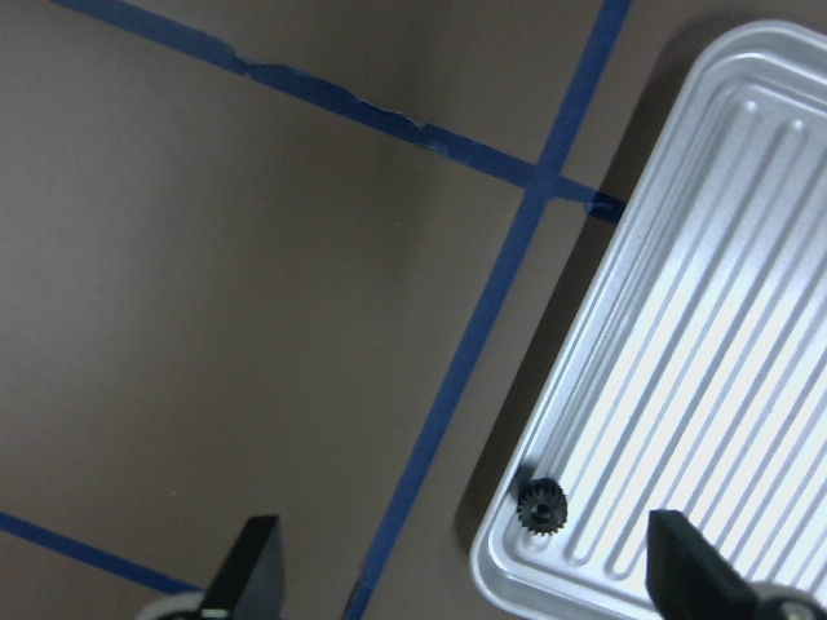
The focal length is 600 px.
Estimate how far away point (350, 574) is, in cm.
28.0
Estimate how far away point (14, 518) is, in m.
0.286
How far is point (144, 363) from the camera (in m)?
0.263
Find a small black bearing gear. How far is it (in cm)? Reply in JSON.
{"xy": [540, 503], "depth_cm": 25.1}
